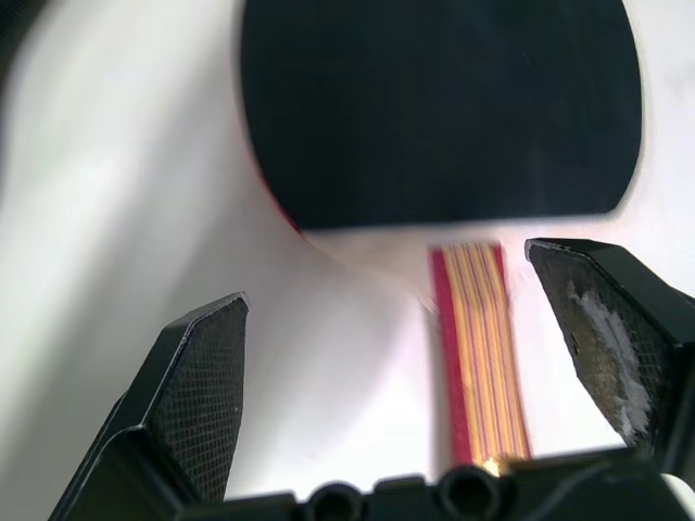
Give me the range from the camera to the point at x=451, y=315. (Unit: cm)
14.9
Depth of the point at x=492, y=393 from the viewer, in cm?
14.8
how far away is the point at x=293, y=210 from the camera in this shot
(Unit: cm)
14.5
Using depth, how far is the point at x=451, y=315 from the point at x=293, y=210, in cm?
6.5
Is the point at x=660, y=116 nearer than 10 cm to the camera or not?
No
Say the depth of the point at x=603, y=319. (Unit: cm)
7.4
